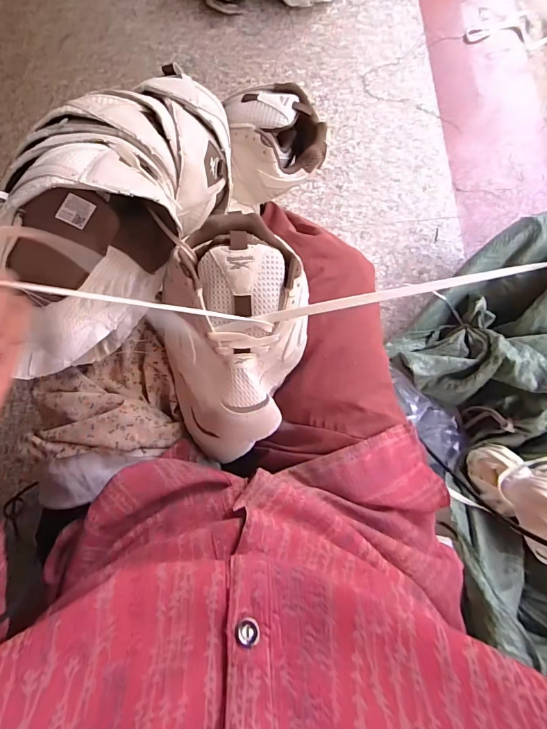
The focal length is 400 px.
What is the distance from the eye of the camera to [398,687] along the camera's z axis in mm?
226

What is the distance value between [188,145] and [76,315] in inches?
7.66

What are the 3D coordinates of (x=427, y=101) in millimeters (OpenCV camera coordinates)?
(338, -604, 895)

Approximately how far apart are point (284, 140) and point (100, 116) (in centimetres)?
24.5

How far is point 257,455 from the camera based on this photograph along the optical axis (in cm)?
42.9

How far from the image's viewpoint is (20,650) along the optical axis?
8.08 inches

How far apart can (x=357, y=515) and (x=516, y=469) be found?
392 mm

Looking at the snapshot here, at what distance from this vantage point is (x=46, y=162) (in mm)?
260

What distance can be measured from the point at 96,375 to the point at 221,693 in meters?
0.277

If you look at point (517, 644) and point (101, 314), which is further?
point (517, 644)

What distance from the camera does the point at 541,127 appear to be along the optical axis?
930 mm

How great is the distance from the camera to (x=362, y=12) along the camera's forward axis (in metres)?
0.896

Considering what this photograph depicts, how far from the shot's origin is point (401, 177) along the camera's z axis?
0.867 meters

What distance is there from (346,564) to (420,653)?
74mm

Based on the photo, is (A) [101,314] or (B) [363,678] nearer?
(B) [363,678]

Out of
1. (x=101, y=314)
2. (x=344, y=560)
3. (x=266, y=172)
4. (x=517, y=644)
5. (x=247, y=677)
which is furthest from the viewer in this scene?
(x=517, y=644)

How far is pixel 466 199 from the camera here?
874mm

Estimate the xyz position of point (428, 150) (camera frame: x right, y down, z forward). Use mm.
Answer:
(332, -482, 886)

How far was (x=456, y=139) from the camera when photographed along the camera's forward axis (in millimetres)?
898

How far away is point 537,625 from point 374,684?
54.7cm

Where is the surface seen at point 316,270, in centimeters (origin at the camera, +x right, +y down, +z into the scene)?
(4.2, -10.5, 42.9)

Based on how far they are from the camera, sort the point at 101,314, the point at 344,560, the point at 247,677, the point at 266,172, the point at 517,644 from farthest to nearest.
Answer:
1. the point at 517,644
2. the point at 266,172
3. the point at 101,314
4. the point at 344,560
5. the point at 247,677
